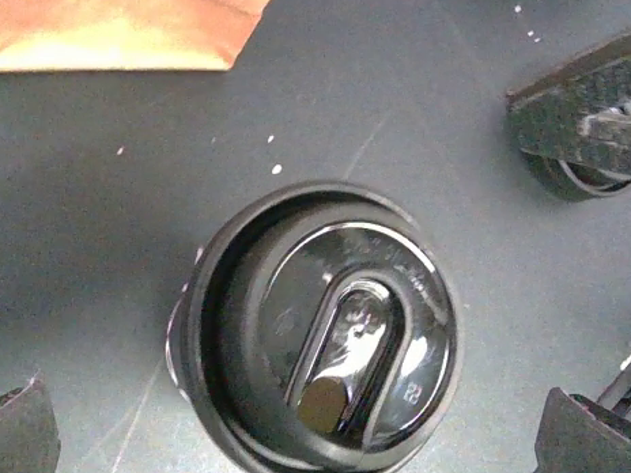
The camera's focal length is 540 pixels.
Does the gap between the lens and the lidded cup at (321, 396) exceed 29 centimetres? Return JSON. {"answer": false}
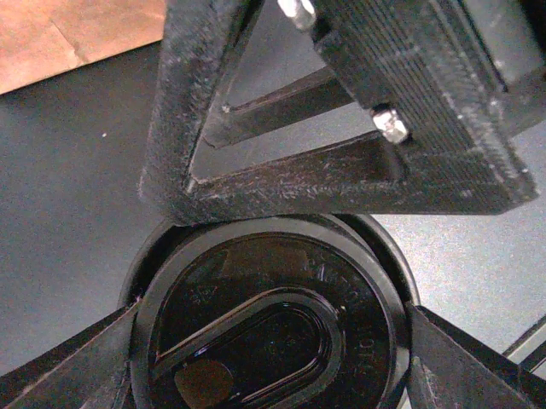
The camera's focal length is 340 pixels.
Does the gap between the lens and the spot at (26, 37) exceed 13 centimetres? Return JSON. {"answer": true}
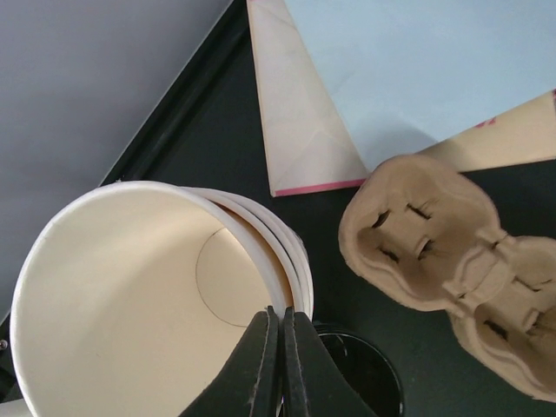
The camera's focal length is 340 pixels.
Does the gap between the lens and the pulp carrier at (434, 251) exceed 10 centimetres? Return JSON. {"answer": true}
